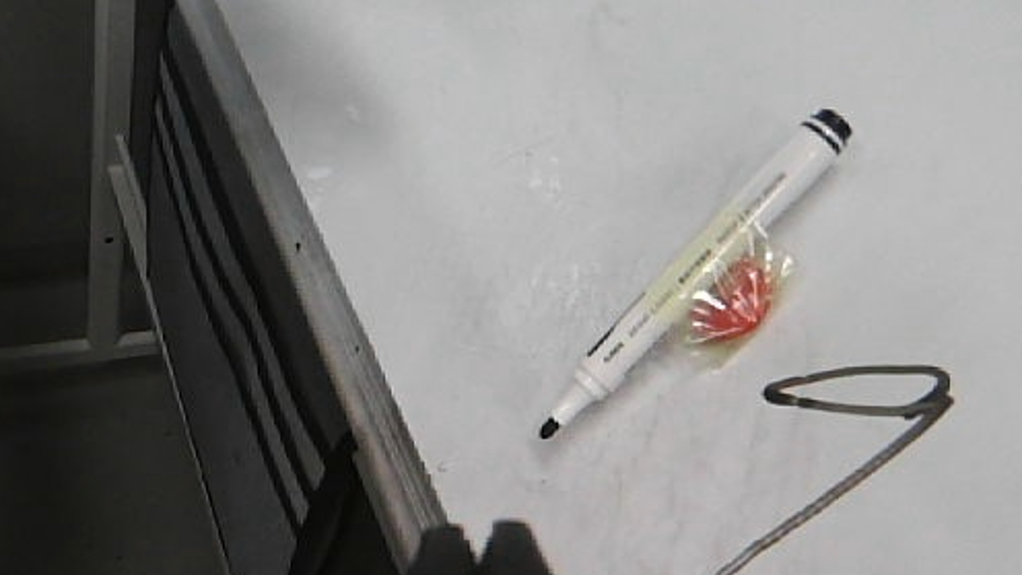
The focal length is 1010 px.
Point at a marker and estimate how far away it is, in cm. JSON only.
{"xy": [794, 167], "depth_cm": 33.3}
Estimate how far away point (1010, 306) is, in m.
0.292
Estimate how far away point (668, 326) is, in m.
0.336
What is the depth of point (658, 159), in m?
0.361
